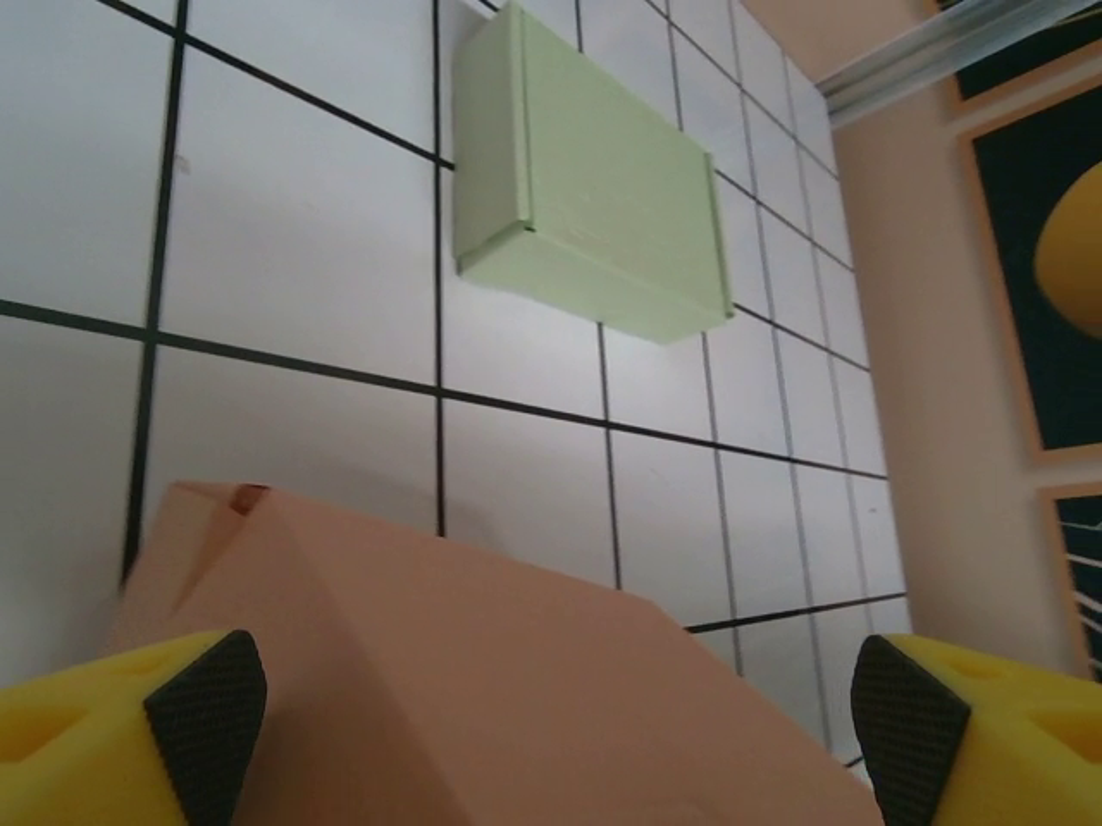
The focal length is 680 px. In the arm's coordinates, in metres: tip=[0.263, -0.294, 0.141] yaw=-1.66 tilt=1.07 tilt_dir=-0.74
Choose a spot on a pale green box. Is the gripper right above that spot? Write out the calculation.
Pale green box: at (588, 214)
Where the gripper would land: (182, 649)
Gap right in the image ≈ 0.115 m
Gap up in the image ≈ 0.169 m
Image right, in the arm's axes = (cos(yaw), sin(yaw)) = (cos(-1.66), sin(-1.66)) = (-0.089, -0.996)
Image up, in the arm's axes = (-sin(yaw), cos(yaw)) = (0.996, -0.089)
Move = gap right × image right + gap up × image up = 0.115 × (-0.089, -0.996) + 0.169 × (0.996, -0.089) = (0.158, -0.130) m
New position = tip + move = (0.263, -0.294) + (0.158, -0.130) = (0.421, -0.424) m
Distance to move = √(0.158² + (-0.130)²) = 0.205 m
Lined up (within 0.02 m)? 0.205 ≥ 0.02, so no
